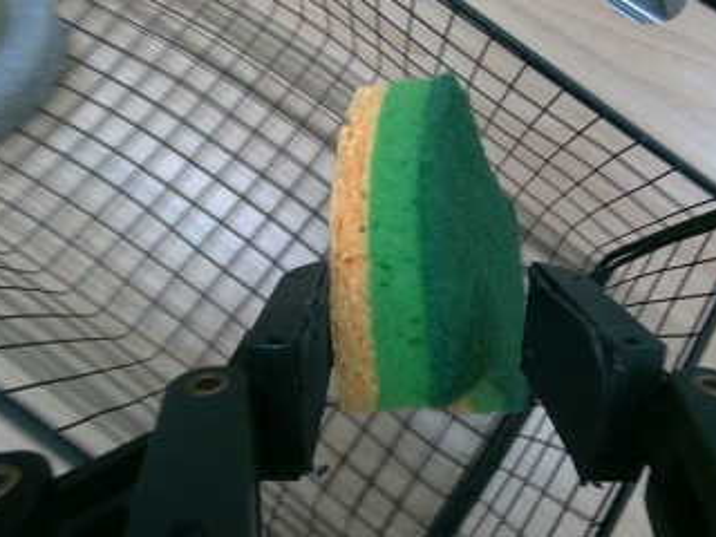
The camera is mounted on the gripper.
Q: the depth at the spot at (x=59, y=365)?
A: 7.1 in
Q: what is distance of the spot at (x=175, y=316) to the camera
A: 7.3 in
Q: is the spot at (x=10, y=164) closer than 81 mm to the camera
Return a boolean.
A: False
